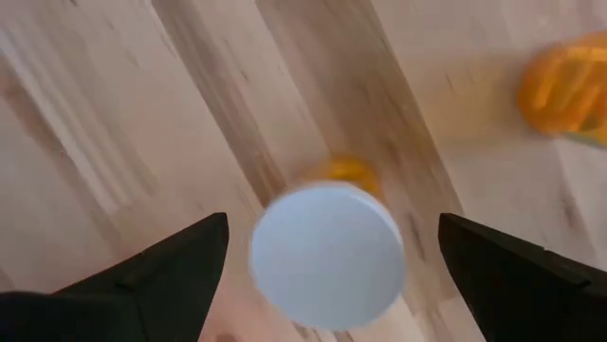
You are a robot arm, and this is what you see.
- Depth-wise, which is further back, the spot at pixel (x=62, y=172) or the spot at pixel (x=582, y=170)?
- The spot at pixel (x=62, y=172).
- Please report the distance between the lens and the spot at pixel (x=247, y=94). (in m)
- 0.146 m.
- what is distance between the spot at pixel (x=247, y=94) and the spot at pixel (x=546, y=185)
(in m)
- 0.141 m.
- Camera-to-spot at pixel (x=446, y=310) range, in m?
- 0.154 m.
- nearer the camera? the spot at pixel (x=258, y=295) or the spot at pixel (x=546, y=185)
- The spot at pixel (x=546, y=185).
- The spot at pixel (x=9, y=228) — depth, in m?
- 0.188 m.
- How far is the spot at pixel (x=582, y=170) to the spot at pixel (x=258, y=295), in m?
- 0.166 m.
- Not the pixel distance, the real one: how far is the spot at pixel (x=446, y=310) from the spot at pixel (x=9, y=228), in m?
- 0.259 m.
